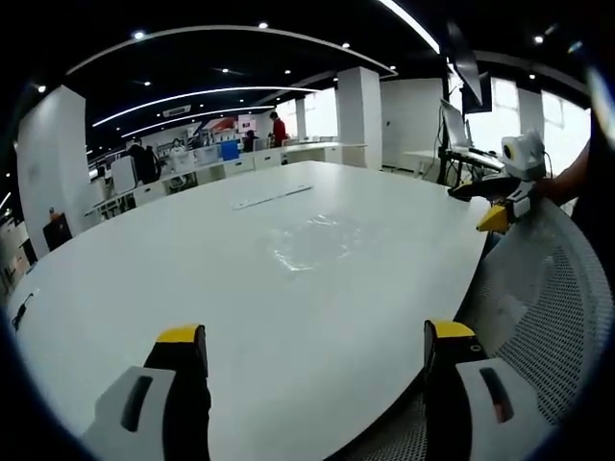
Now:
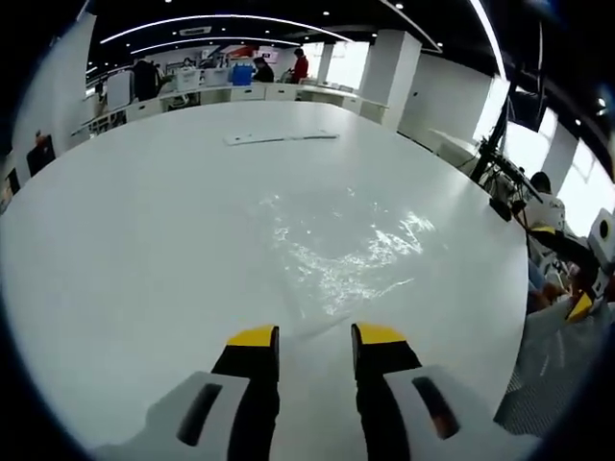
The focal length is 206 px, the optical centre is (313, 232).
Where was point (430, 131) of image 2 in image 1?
[407, 154]
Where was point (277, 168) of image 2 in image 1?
[270, 217]
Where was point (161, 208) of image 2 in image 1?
[203, 249]
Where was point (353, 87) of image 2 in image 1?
[332, 136]
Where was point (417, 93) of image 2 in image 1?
[389, 122]
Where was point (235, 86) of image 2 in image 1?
[226, 161]
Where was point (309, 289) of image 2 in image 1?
[292, 265]
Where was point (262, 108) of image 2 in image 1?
[254, 178]
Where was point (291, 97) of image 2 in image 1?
[278, 161]
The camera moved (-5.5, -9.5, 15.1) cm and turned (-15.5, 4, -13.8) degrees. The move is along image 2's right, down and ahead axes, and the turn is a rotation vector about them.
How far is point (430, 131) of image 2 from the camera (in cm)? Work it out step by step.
In image 1: (407, 154)
Lens distortion: too large to triangulate
Depth ≈ 167.2 cm
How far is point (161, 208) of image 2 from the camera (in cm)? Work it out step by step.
In image 1: (203, 249)
Lens distortion: too large to triangulate
Depth ≈ 20.7 cm
